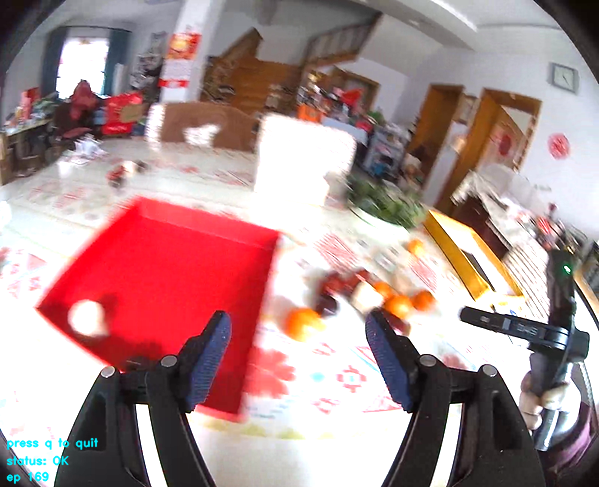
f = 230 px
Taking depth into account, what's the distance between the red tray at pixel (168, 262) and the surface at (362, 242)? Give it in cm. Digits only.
32.5
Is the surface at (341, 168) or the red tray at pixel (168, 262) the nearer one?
red tray at pixel (168, 262)
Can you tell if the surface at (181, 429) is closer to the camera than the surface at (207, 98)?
Yes.
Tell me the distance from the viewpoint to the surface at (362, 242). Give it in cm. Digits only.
41.7
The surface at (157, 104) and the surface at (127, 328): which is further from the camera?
surface at (157, 104)
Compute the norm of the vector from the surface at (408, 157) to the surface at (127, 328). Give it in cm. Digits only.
418.2
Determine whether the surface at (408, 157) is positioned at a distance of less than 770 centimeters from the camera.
Yes.
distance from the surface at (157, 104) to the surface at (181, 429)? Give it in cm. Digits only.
110.9
